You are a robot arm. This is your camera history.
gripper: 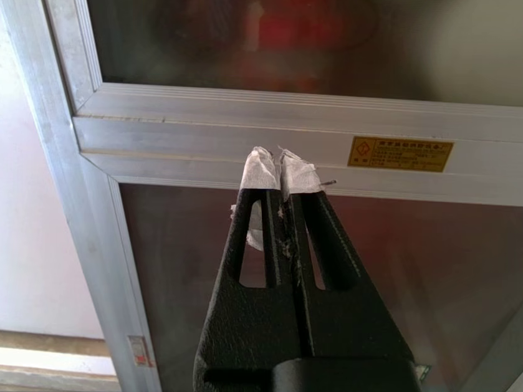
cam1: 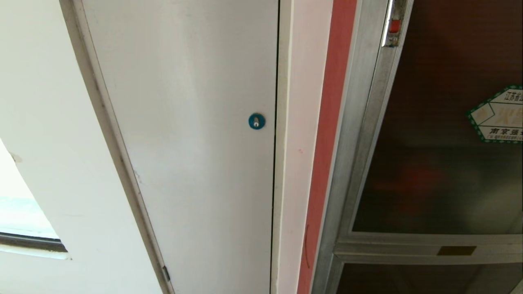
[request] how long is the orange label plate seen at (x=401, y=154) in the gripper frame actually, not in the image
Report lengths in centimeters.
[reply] 9.1
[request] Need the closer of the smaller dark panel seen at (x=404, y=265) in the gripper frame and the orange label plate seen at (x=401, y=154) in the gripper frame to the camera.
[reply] orange label plate
